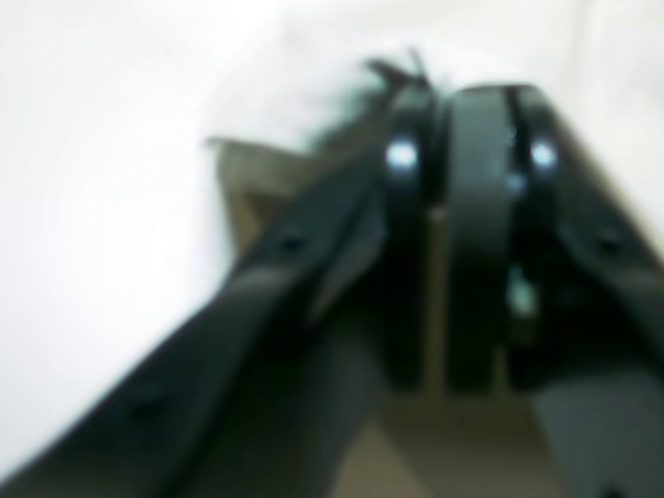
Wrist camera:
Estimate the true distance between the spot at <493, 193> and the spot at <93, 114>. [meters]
0.275 m
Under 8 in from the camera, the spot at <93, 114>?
nope
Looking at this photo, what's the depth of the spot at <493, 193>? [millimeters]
97 mm
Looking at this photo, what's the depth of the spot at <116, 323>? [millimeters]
301 mm
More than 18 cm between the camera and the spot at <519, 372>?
nope
